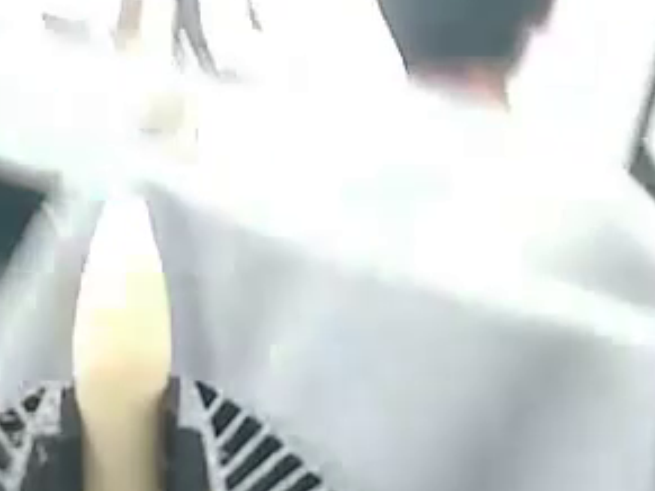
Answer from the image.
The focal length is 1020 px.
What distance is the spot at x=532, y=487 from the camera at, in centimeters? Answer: Depth: 64 centimeters.
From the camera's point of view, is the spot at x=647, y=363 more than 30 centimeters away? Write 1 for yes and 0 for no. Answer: 1
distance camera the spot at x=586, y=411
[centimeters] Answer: 64 centimeters, roughly.
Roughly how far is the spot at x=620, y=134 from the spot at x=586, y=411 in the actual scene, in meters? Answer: approx 1.46 meters
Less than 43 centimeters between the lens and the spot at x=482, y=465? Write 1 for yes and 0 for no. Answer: 0
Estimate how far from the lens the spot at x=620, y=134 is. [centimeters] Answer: It's 201 centimeters away.
